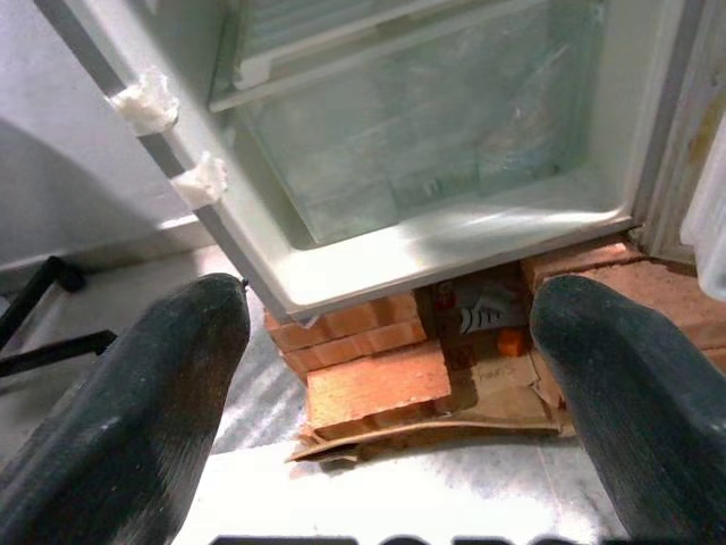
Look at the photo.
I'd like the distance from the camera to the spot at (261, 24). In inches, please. 18.3
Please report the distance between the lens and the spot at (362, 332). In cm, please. 63.8
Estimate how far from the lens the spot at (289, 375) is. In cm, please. 78.5
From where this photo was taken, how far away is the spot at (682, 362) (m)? 0.064
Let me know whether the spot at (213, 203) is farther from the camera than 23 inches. No
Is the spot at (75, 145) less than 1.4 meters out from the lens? Yes
